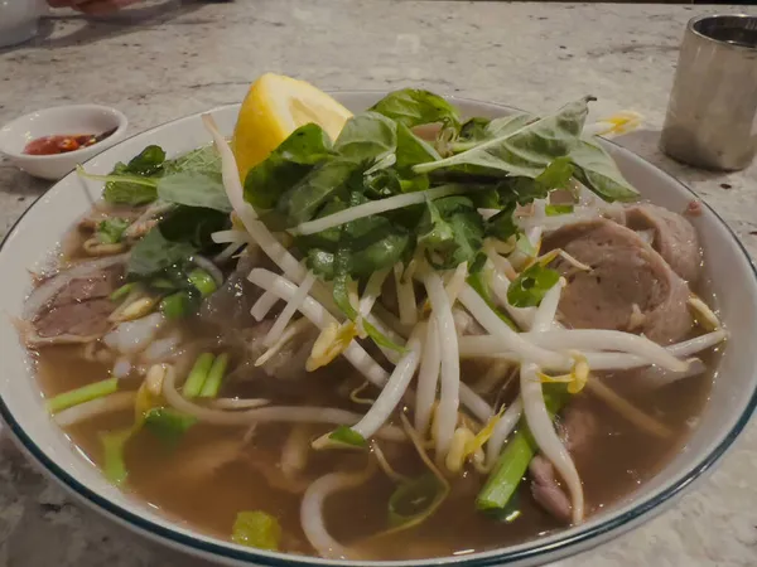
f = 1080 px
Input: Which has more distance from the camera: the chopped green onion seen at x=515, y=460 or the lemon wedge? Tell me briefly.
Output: The farther one is the lemon wedge.
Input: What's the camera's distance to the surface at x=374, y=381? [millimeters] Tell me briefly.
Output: Depth: 282 mm.
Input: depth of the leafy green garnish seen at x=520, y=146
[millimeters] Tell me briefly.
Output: Depth: 286 mm.
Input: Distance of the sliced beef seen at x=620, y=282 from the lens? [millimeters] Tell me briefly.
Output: Estimated at 302 mm.
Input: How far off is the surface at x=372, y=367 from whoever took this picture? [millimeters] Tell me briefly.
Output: The camera is 282 mm from the surface at x=372, y=367.
